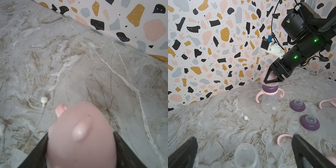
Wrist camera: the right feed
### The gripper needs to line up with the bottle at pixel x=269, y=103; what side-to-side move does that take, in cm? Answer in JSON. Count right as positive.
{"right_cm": 13.5}

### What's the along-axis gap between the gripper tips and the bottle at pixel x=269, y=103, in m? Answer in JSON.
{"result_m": 0.325}

